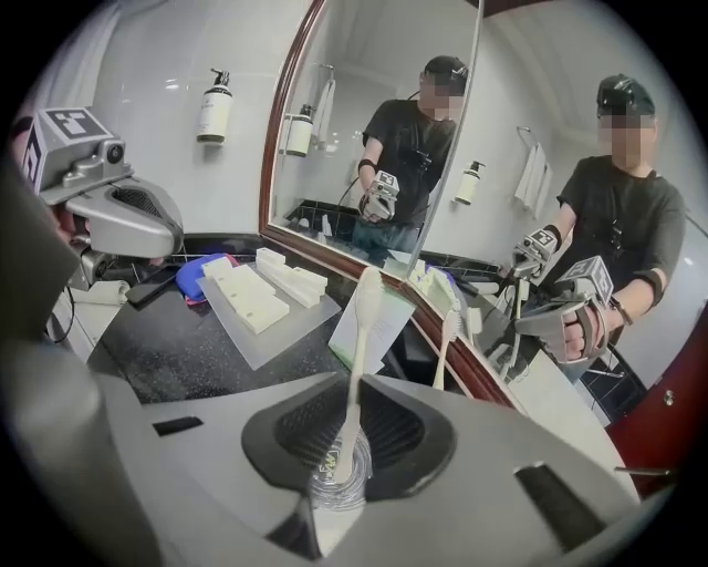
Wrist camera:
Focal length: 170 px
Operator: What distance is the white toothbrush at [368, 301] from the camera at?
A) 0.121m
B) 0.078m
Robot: A)
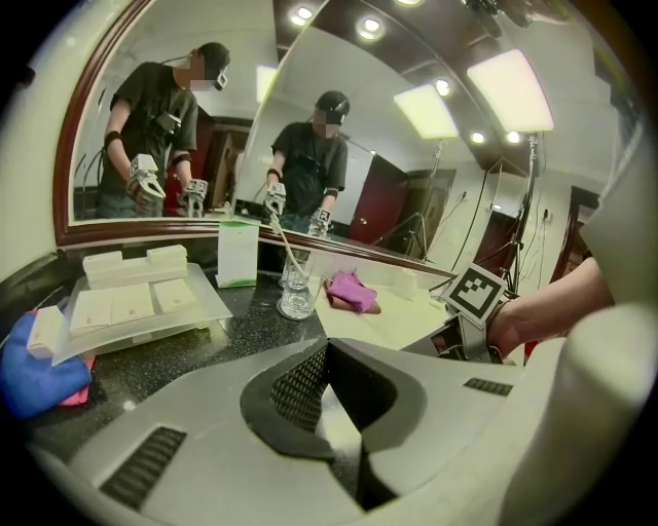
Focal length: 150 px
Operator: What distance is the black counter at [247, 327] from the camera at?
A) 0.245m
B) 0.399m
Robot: A)
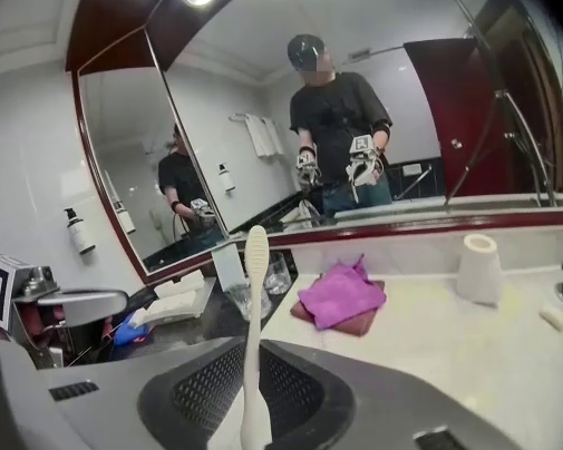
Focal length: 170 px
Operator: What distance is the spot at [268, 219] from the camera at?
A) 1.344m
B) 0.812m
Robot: A)
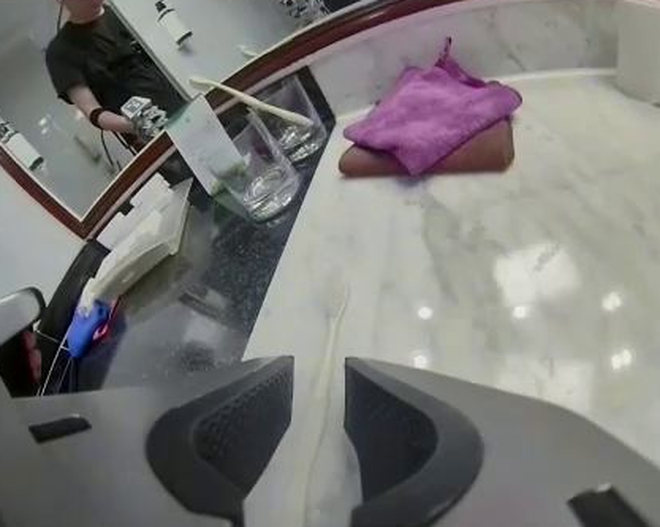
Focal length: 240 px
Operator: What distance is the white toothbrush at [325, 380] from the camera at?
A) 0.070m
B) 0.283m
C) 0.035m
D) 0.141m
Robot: D)
